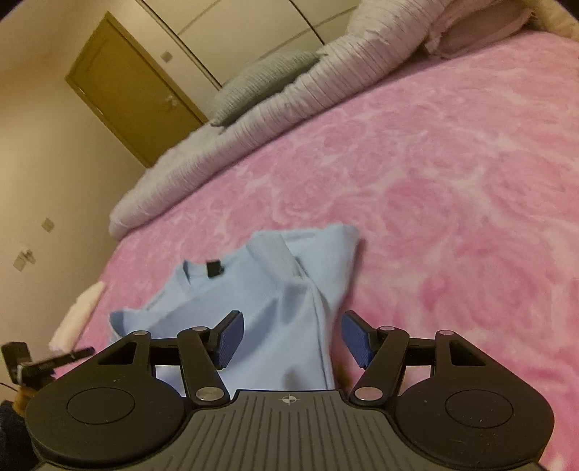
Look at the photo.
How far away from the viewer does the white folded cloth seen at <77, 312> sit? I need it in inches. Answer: It's 30.9 inches away.
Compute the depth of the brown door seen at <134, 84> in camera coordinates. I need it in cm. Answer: The depth is 163.1 centimeters.
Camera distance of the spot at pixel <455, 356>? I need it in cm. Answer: I'd estimate 6.6 centimeters.
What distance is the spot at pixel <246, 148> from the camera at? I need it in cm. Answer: Estimated at 71.9 centimeters.
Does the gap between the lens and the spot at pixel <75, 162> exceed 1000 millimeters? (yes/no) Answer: Yes.
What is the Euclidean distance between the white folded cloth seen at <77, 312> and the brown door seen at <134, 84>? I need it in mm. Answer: 1811 millimeters or so.
